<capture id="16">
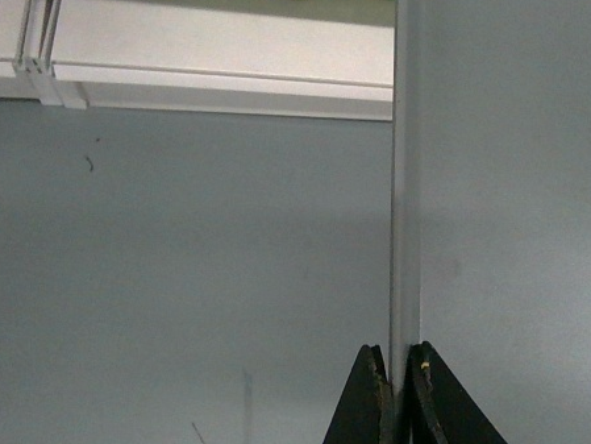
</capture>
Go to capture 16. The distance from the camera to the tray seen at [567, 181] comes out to 11.6 cm.
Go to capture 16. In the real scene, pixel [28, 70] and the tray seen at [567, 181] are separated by 102.8 cm, point to point.
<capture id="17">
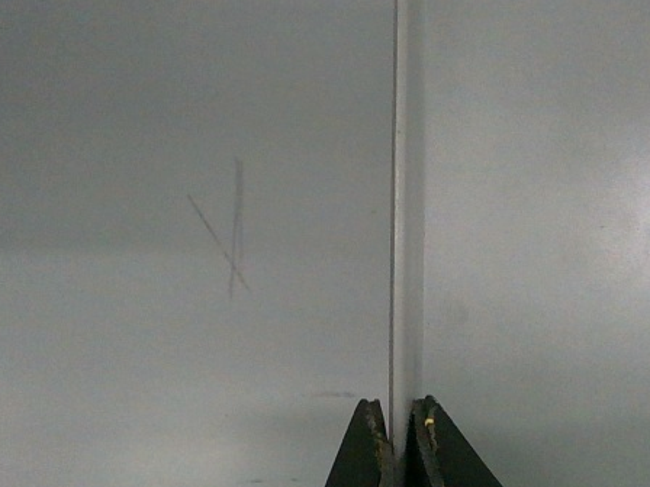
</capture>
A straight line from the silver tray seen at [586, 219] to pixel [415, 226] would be 3.5 cm long.
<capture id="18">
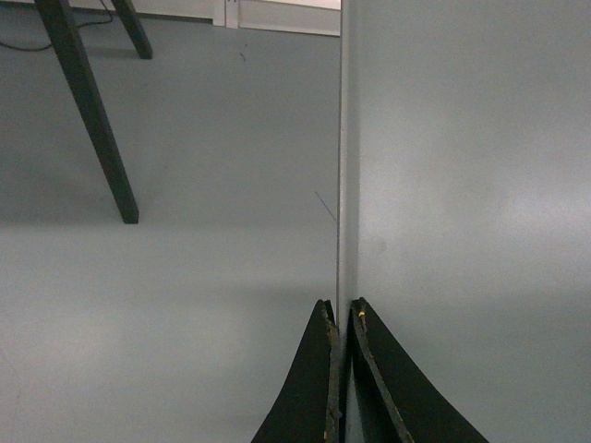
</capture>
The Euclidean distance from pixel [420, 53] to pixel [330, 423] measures 12.1 cm.
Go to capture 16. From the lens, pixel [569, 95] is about 12.3 cm away.
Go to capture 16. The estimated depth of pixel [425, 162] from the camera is 11.3 cm.
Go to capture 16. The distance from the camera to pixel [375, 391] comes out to 8.1 cm.
